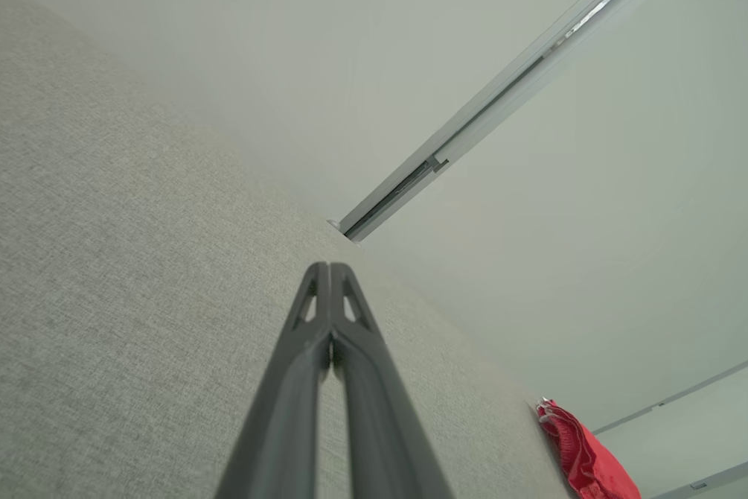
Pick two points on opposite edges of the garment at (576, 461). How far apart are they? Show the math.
Actual size: about 6.2 cm
Edges: (564, 472), (599, 442)
Size in pixels = sqrt((599 - 564)^2 + (472 - 442)^2) = 46 px
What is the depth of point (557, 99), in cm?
66.9
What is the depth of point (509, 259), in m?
0.855
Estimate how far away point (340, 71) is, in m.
0.669
